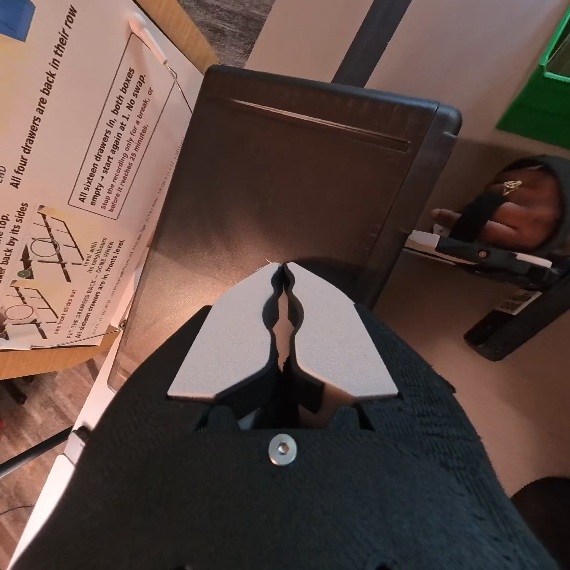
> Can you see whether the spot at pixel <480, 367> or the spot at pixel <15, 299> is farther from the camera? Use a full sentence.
Between the spot at pixel <15, 299> and the spot at pixel <480, 367>, the one that lies farther from the camera is the spot at pixel <480, 367>.
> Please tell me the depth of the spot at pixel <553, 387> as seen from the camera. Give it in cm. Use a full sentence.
The estimated depth of the spot at pixel <553, 387> from the camera is 27.7 centimetres.
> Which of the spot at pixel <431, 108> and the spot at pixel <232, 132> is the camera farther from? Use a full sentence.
Given the spot at pixel <431, 108> and the spot at pixel <232, 132>, the farther one from the lens is the spot at pixel <232, 132>.
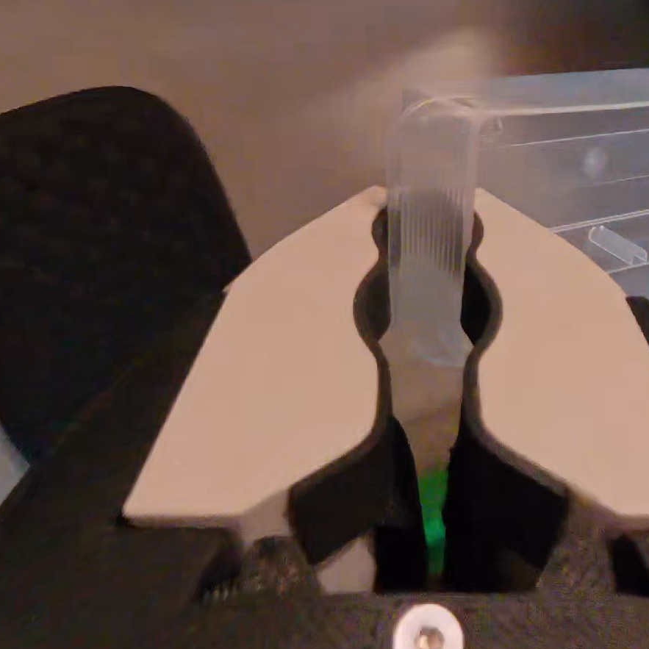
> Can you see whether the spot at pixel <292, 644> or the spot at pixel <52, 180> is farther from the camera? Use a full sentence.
Between the spot at pixel <52, 180> and the spot at pixel <292, 644>, the one that lies farther from the camera is the spot at pixel <52, 180>.
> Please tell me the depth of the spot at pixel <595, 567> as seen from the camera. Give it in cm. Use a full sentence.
The estimated depth of the spot at pixel <595, 567> from the camera is 5.9 centimetres.
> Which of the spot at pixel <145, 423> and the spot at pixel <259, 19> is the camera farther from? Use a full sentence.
Given the spot at pixel <145, 423> and the spot at pixel <259, 19>, the farther one from the lens is the spot at pixel <259, 19>.
